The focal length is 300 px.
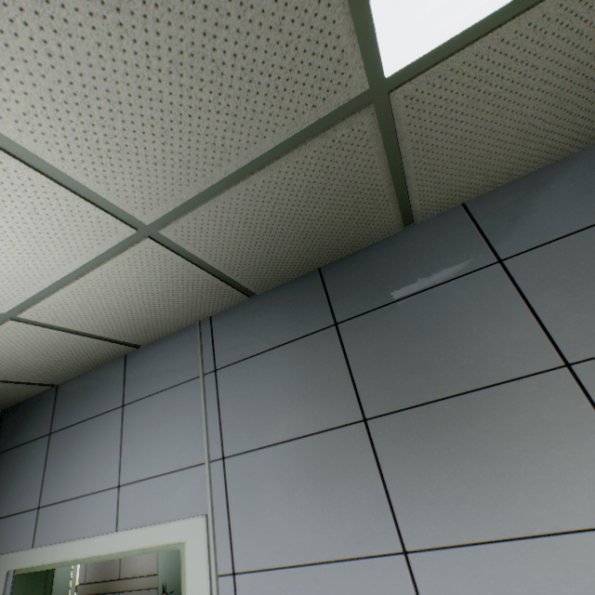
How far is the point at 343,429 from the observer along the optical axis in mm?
1397

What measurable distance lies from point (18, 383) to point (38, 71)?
2524 millimetres

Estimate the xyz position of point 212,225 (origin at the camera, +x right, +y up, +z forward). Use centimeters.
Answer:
(-37, 31, 128)

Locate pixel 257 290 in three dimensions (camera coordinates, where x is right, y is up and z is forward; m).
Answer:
(-0.25, 0.04, 1.84)

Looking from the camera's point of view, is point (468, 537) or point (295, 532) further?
point (295, 532)

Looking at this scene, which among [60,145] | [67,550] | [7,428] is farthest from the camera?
[7,428]

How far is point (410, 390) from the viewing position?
1.33 metres

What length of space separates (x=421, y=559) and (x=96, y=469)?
6.63ft

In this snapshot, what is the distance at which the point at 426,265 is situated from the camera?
1.49m

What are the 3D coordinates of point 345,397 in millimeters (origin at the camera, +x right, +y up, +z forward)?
(232, -485, 1444)

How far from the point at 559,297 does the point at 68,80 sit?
179 cm

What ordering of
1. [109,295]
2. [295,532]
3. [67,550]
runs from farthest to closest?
[67,550] → [109,295] → [295,532]

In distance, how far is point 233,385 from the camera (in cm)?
175

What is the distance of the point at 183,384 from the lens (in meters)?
1.91

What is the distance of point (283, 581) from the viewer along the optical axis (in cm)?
129

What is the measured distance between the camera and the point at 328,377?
151 centimetres

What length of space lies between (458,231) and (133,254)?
1.55 meters

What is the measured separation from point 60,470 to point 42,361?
81 cm

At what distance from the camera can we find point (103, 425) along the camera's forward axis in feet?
6.89

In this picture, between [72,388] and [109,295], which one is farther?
[72,388]

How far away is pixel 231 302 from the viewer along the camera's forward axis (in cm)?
191

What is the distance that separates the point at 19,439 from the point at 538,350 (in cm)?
366
